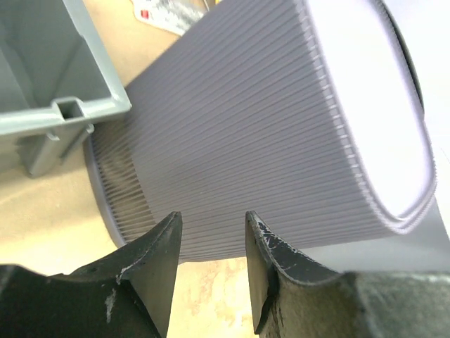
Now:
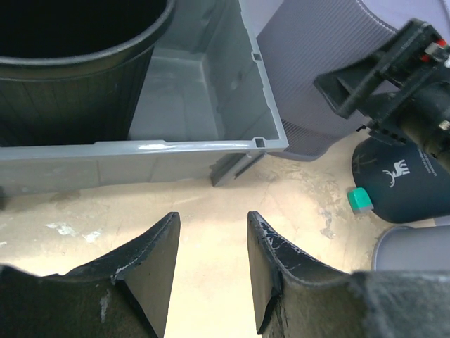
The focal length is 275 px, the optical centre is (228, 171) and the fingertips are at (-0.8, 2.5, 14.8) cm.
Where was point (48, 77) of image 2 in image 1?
out of view
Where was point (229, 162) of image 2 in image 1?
[34, 145]
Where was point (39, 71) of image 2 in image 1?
out of view
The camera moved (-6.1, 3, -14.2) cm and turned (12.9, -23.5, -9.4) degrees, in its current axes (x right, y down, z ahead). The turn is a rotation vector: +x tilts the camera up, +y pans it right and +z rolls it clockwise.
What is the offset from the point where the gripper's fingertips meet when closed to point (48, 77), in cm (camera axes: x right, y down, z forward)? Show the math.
In image 1: out of view, so can't triangulate
Estimated depth: about 17.9 cm
Right of the camera: about -11.9 cm
Down from the camera: about -6.2 cm
Offset = (right, down, depth) - fingertips = (-11.9, -6.2, 17.9) - (-0.8, 2.5, 14.8) = (-11.1, -8.7, 3.1) cm
Between the fingers? no
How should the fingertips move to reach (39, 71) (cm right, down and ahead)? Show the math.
In image 1: out of view, so can't triangulate
Estimated depth: about 17.3 cm
Right of the camera: about -12.1 cm
Down from the camera: about -6.4 cm
Offset = (right, down, depth) - fingertips = (-12.1, -6.4, 17.3) - (-0.8, 2.5, 14.8) = (-11.3, -8.9, 2.5) cm
Between the fingers? no
